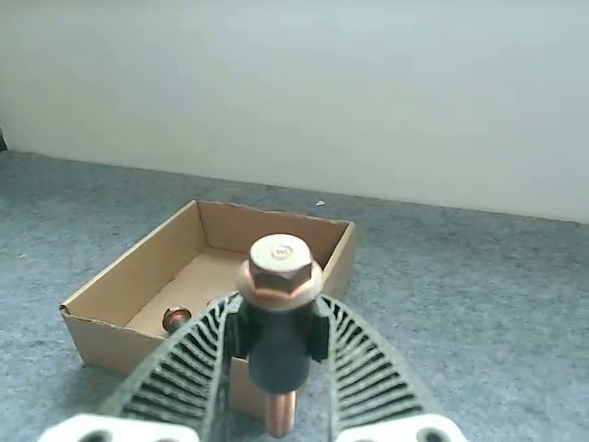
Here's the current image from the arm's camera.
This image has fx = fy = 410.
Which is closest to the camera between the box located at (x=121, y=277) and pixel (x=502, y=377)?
Pixel (x=502, y=377).
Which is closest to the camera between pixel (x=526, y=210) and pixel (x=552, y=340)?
Pixel (x=552, y=340).
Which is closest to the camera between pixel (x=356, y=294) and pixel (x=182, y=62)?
Pixel (x=356, y=294).
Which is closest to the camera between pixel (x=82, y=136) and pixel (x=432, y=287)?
Pixel (x=432, y=287).
